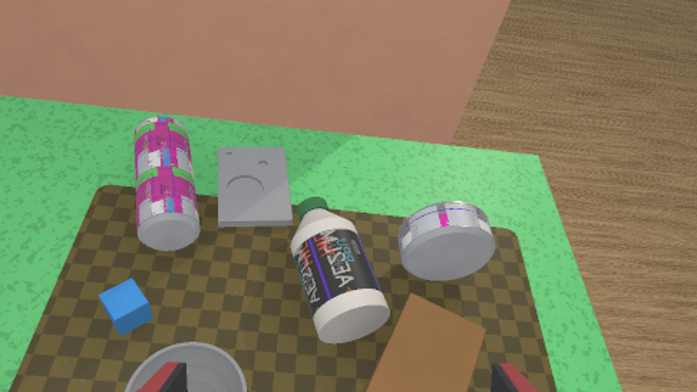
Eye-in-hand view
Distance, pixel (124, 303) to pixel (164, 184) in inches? 4 inches.
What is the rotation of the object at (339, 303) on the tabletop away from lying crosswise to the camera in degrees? 71°.
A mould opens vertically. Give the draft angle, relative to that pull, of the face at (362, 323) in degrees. 0°.
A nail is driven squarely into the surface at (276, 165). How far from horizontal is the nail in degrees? 90°.
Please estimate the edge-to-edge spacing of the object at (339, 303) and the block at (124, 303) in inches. 5 inches.
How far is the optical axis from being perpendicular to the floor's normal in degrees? 47°.
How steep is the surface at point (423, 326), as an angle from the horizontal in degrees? 0°.
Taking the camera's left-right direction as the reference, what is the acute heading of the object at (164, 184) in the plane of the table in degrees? 74°.
